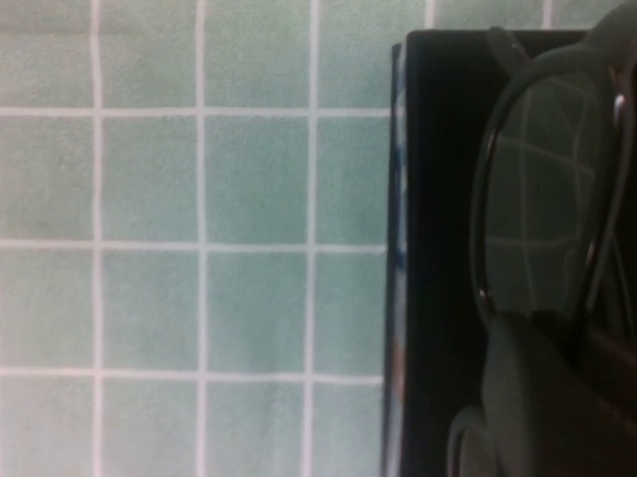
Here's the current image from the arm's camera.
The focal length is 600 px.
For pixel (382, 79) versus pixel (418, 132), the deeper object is pixel (382, 79).
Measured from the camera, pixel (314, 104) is 23 centimetres away.
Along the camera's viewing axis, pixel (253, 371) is 24 centimetres out.
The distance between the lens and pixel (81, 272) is 24 centimetres.
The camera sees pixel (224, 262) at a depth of 24 centimetres.
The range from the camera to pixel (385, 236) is 24 centimetres.
